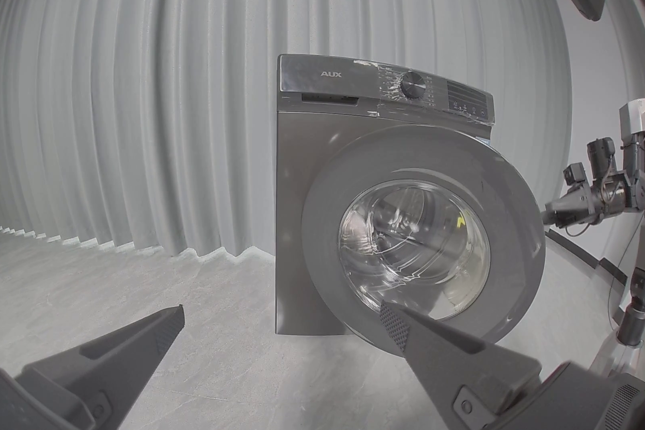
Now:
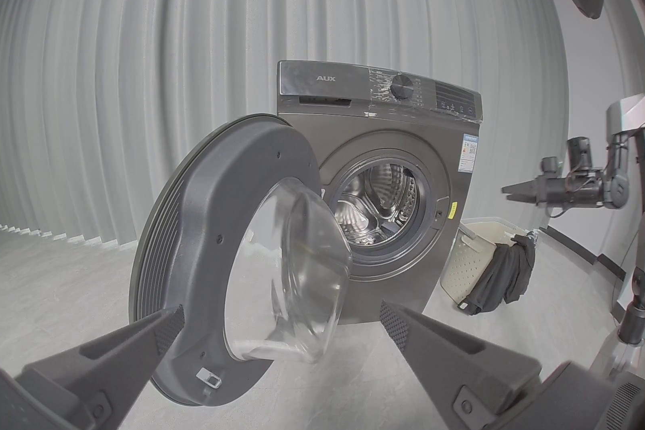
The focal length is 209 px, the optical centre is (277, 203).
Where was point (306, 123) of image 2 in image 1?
[309, 122]
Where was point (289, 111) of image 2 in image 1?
[289, 109]
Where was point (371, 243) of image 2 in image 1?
[374, 250]
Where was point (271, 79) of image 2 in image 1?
[271, 76]
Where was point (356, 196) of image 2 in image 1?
[361, 201]
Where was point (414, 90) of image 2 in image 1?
[426, 89]
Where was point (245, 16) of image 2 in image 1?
[245, 11]
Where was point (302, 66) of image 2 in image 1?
[305, 60]
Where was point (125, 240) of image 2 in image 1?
[121, 242]
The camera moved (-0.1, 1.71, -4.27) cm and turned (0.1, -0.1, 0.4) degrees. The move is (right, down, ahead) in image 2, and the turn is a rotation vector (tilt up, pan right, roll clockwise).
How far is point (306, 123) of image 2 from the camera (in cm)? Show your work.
Same point in image 1: (309, 122)
Lens distortion: small
With the camera's turn undone = (309, 122) rotated by (-0.1, 0.1, -0.4) degrees = (309, 122)
Parallax in x = 309 - 306 = 3 px, too small to triangulate
Depth ≈ 46.7 cm
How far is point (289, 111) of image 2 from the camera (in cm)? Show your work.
Same point in image 1: (289, 109)
Lens distortion: small
With the camera's turn undone = (289, 109) rotated by (-0.1, 0.1, -0.4) degrees = (289, 109)
Parallax in y = 109 - 111 = -2 px, too small to triangulate
Depth ≈ 45.8 cm
